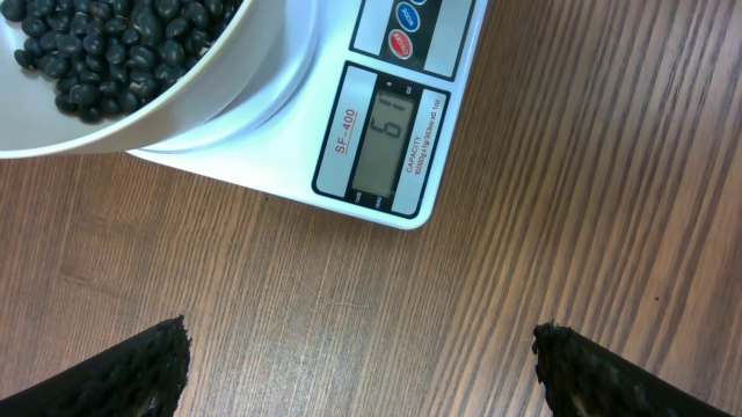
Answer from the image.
my fingertips and the scale at (331, 137): how far apart (millimeters)? -> 116 mm.
Please state the horizontal and vertical adjustment that aligns the gripper's axis with the white bowl at (39, 132). Measure in millimeters. -> Left by 133 mm and up by 34 mm.
Please estimate how far the white bowl at (39, 132) lies ahead of the gripper tips along its pointing axis. Measure in millimeters. -> 76 mm.
